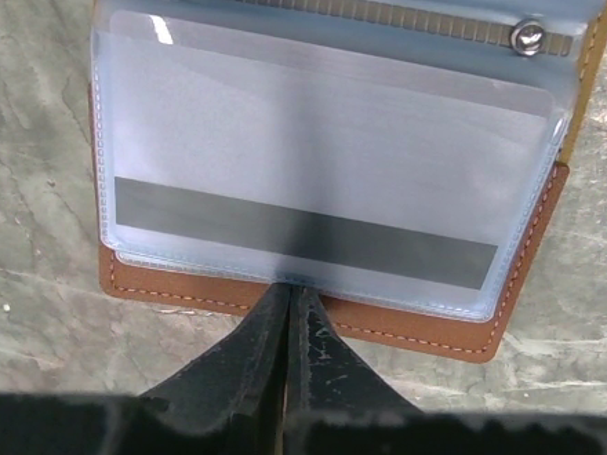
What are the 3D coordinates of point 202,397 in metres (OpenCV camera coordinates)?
(-0.013, 0.022, 0.079)

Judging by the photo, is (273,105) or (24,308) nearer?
(273,105)

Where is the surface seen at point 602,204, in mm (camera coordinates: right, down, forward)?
(69, -5, 135)

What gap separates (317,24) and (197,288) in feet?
0.24

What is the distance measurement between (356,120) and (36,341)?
11.8cm

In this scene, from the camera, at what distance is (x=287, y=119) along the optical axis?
12.0 cm

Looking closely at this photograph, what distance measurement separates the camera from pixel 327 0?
0.378 feet

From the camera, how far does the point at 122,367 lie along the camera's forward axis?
17.5 centimetres

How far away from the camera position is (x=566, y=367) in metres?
0.16

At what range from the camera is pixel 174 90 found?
0.12m

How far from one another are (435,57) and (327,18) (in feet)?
0.07

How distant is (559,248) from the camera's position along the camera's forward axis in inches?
5.55

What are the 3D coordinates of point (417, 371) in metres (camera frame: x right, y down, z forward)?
(0.031, 0.039, 0.162)

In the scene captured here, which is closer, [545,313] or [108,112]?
[108,112]

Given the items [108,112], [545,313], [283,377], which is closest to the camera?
[283,377]

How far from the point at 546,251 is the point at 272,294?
0.07 m

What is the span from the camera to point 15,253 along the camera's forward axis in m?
0.16

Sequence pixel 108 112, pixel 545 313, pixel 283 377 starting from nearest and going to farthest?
1. pixel 283 377
2. pixel 108 112
3. pixel 545 313

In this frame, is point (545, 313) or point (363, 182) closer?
point (363, 182)

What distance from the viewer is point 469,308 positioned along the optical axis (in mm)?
140

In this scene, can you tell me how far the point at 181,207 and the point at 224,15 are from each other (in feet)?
0.14

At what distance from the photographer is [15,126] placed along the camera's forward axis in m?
0.14

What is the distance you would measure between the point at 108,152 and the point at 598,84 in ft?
0.34
